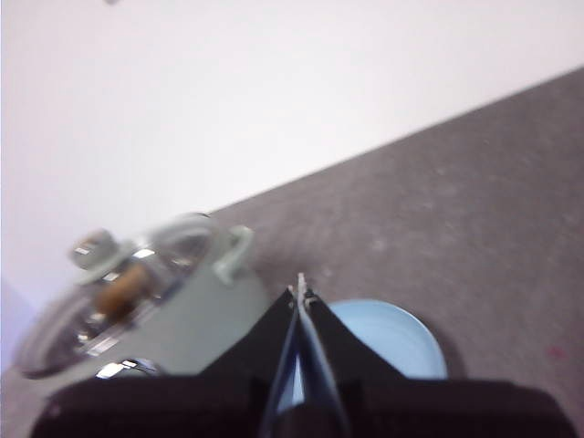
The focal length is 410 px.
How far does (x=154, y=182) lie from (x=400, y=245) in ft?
2.338

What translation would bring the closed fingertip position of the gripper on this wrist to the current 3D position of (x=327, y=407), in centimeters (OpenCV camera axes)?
(0.6, 1.2, -5.1)

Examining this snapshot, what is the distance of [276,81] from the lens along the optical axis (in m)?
0.794

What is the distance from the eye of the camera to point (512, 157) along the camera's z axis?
0.532m

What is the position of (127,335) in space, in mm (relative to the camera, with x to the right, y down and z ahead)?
(-143, 98, 344)

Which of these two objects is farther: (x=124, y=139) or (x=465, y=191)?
(x=124, y=139)

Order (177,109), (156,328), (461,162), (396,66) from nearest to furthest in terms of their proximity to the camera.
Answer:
1. (156,328)
2. (461,162)
3. (396,66)
4. (177,109)

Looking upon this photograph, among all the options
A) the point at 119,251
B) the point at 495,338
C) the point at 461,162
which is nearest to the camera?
the point at 495,338

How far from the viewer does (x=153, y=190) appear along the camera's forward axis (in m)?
1.027

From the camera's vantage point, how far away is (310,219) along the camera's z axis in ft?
2.237

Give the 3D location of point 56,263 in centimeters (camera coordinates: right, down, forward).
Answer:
(-76.0, 14.3, 129.2)

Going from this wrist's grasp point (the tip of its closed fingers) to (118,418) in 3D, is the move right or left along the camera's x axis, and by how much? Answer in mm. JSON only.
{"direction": "left", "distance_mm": 23}

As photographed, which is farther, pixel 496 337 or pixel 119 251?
pixel 119 251

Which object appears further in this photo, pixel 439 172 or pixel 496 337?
pixel 439 172

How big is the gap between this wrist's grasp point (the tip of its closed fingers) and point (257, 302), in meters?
0.313

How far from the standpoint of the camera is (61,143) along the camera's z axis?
3.324 ft

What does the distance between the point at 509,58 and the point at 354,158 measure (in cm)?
30.8

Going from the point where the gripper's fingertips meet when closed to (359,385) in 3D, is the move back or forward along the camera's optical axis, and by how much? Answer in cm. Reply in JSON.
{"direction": "back", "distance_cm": 7.0}

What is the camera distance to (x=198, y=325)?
374mm

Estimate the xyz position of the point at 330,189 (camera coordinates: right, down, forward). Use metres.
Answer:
(0.057, -0.051, 0.745)

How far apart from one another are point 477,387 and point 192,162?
3.099ft

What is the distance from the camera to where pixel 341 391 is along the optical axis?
71 mm

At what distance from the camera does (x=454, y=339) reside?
1.120ft

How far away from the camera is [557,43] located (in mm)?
643

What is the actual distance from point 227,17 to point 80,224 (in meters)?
0.738

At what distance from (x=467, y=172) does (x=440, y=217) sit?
10.0cm

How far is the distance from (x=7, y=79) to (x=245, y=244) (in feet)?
2.924
